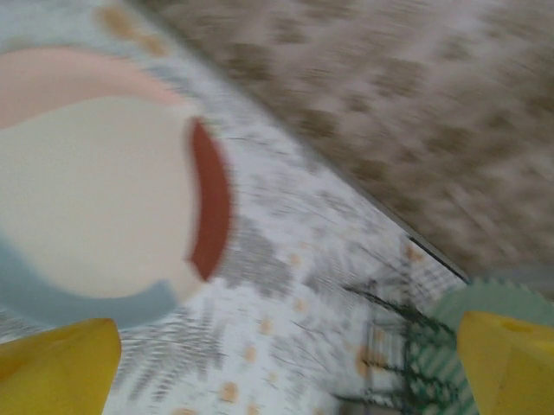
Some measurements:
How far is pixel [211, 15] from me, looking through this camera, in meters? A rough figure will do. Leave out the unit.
0.40
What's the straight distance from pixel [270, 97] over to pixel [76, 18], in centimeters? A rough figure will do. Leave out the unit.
25
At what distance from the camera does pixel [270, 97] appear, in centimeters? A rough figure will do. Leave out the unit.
50
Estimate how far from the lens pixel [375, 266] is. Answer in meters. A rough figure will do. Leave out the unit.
0.58
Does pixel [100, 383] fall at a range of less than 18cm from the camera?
yes
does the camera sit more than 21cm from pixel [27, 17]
yes
